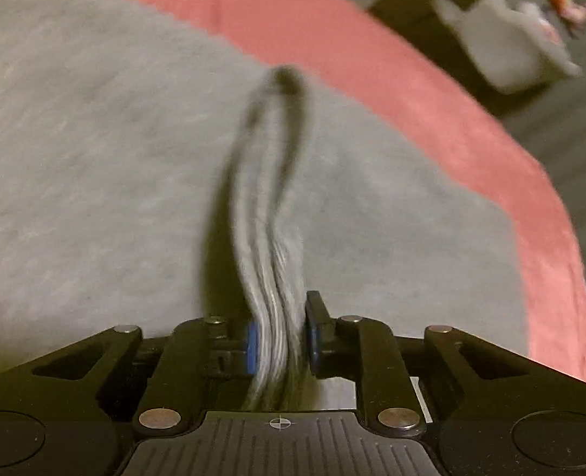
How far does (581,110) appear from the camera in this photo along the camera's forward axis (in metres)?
1.18

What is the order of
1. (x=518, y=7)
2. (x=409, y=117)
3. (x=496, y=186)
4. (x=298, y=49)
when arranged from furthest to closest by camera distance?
(x=518, y=7), (x=496, y=186), (x=409, y=117), (x=298, y=49)

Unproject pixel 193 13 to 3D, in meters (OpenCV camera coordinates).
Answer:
(-0.067, -0.152, 0.238)

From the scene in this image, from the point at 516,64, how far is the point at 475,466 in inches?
56.03

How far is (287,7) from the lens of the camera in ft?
1.01

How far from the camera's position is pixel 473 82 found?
140.7 centimetres

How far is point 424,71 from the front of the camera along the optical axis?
17.56 inches

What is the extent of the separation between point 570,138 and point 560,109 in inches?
5.36

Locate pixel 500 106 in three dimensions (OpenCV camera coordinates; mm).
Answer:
(876, -536, 1469)

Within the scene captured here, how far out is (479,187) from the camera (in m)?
0.41

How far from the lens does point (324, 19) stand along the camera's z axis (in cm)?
33.8

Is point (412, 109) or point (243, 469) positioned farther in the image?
point (412, 109)

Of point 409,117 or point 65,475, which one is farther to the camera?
point 409,117

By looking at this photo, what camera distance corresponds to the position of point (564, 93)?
1252mm

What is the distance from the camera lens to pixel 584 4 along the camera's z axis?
121.5 centimetres

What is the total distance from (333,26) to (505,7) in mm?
1074

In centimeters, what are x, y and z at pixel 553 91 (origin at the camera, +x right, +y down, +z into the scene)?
(105.0, -56.5, 129.5)

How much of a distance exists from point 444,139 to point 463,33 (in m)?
1.03

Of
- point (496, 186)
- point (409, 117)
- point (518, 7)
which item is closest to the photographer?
point (409, 117)

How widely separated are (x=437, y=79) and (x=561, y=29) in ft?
4.42

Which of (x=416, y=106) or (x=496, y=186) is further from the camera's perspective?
(x=496, y=186)

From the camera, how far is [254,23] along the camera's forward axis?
272mm

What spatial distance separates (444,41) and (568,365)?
128.2 centimetres
